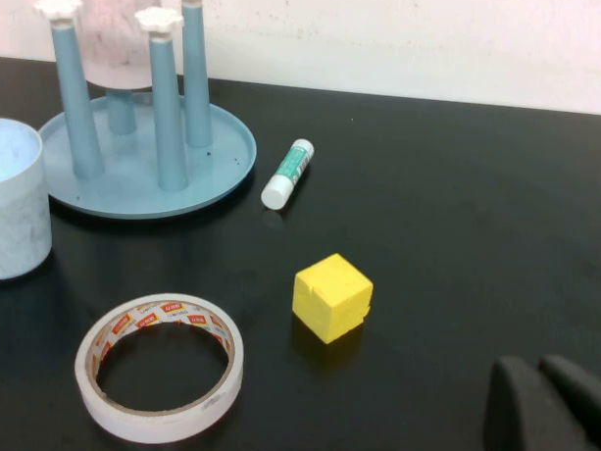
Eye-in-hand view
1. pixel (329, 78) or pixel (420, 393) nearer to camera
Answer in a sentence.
The closer one is pixel (420, 393).
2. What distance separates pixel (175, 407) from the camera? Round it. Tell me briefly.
Close to 0.36 meters.
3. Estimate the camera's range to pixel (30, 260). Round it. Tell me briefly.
Estimated at 0.43 meters.
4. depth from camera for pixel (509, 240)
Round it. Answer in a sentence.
Pixel (509, 240) sits about 0.52 meters away.
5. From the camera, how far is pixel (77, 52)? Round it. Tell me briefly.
Depth: 0.46 meters.
